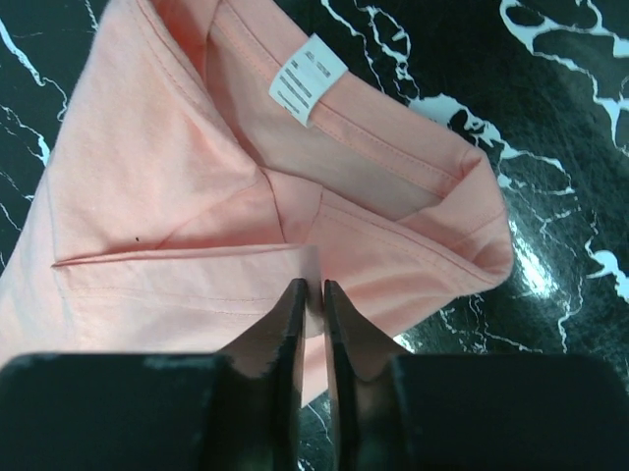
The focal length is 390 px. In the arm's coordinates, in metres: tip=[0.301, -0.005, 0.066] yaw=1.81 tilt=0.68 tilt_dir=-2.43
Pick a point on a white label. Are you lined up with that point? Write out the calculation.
White label: at (313, 69)
Spot straight below the gripper: (344, 257)
Gap right in the picture ≈ -0.015 m
Gap up in the picture ≈ 0.086 m
Picture right, in the arm's axes = (cos(yaw), sin(yaw)) = (cos(1.81), sin(1.81)) = (-0.237, 0.972)
Picture up, in the arm's axes = (-sin(yaw), cos(yaw)) = (-0.972, -0.237)
Move = gap right × picture right + gap up × picture up = -0.015 × (-0.237, 0.972) + 0.086 × (-0.972, -0.237) = (-0.080, -0.035) m
Target = tip + move = (0.301, -0.005) + (-0.080, -0.035) = (0.221, -0.040) m
Distance to move = √((-0.080)² + (-0.035)²) = 0.087 m
Lined up (within 0.02 m)? 0.087 ≥ 0.02, so no
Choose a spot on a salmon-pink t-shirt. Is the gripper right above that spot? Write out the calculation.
Salmon-pink t-shirt: at (187, 198)
Spot straight below the gripper: (344, 257)
Gap right in the picture ≈ -0.082 m
Gap up in the picture ≈ 0.025 m
Picture right, in the arm's axes = (cos(yaw), sin(yaw)) = (cos(1.81), sin(1.81)) = (-0.237, 0.972)
Picture up, in the arm's axes = (-sin(yaw), cos(yaw)) = (-0.972, -0.237)
Move = gap right × picture right + gap up × picture up = -0.082 × (-0.237, 0.972) + 0.025 × (-0.972, -0.237) = (-0.005, -0.086) m
Target = tip + move = (0.301, -0.005) + (-0.005, -0.086) = (0.296, -0.091) m
Distance to move = √((-0.005)² + (-0.086)²) = 0.086 m
Lined up (within 0.02 m)? 0.086 ≥ 0.02, so no
